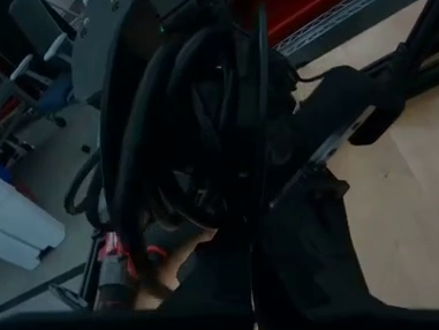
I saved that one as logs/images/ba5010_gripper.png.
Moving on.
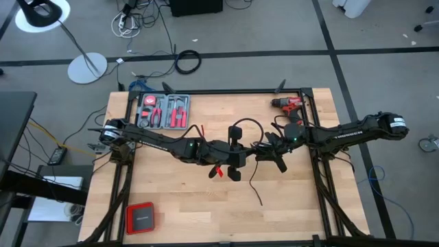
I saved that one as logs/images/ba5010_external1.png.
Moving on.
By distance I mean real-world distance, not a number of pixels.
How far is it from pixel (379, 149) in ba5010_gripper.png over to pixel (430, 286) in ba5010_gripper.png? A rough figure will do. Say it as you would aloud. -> Seven inches
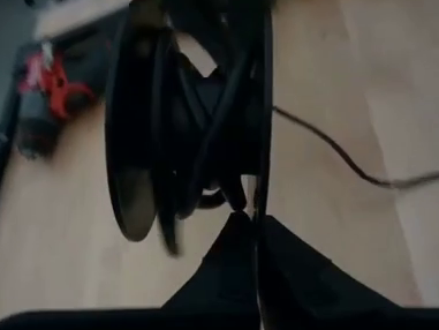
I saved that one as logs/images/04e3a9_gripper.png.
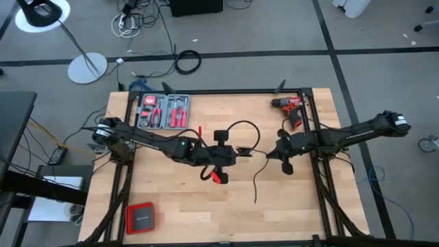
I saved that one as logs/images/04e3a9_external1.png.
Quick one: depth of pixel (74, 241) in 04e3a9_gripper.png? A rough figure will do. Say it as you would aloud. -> Sixteen inches
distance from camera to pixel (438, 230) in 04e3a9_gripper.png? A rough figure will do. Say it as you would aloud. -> Eleven inches
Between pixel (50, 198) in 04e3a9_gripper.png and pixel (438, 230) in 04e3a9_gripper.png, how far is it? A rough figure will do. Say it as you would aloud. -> Sixteen inches
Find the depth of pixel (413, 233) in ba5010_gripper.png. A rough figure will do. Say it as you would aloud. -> Thirteen inches
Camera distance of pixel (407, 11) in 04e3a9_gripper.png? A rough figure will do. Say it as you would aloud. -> Fifteen inches
